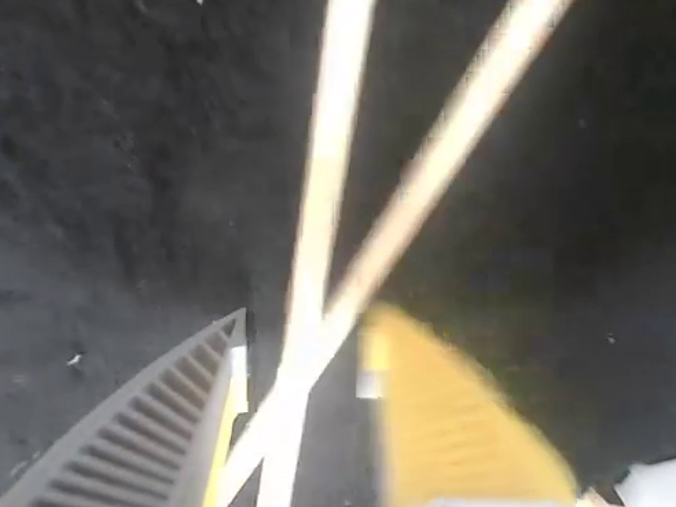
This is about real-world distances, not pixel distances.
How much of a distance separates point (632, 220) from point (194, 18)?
94 mm

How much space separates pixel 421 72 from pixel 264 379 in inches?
2.96

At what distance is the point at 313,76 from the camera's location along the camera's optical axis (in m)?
0.109

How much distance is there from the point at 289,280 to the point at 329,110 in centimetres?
3.7

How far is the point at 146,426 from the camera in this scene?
3.78 inches

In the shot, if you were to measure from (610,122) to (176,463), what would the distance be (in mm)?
97

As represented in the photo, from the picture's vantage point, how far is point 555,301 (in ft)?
0.451

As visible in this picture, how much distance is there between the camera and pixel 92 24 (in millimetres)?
102

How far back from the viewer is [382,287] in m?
0.132

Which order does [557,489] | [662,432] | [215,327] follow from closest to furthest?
[557,489] < [215,327] < [662,432]

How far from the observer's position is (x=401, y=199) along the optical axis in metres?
0.123

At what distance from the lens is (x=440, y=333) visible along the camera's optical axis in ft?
0.458

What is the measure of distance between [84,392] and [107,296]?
0.086 ft

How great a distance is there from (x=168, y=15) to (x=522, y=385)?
0.361 ft

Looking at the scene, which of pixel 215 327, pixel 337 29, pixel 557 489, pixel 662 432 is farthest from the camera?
pixel 662 432

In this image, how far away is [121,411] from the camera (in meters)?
0.097

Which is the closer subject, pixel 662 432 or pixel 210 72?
pixel 210 72

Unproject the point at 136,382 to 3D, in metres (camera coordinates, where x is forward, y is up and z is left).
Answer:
(0.105, -0.022, 0.034)

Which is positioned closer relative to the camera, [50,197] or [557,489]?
[557,489]

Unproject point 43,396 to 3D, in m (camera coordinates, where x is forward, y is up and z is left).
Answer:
(0.137, -0.031, 0.065)

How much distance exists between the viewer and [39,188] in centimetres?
11.5

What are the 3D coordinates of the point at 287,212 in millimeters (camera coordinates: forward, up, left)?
(122, 8, 10)

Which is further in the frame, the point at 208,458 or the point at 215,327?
the point at 215,327
